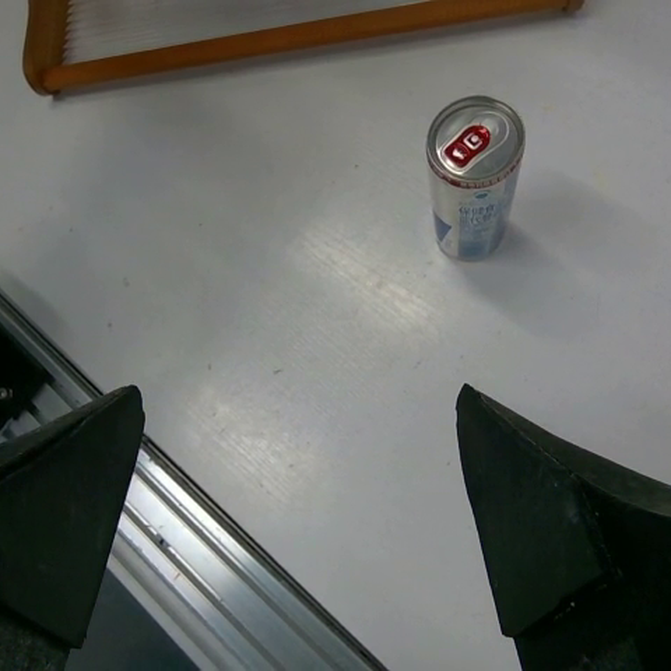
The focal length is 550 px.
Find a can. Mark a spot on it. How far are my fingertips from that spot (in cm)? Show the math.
Where the fingertips would meet: at (296, 401), depth ≈ 14.9 cm
Can: at (477, 136), depth ≈ 29.5 cm
Forward = object depth - fingertip depth = 29.5 - 14.9 = 14.6 cm
Right of the fingertips ≈ 9.2 cm
Down from the fingertips ≈ -12.4 cm
Total distance = sqrt(forward^2 + right^2 + down^2) = sqrt(14.6^2 + 9.2^2 + (-12.4)^2) = 21.2 cm
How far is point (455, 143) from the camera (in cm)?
29.7
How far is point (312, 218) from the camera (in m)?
0.454
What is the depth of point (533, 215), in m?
0.410
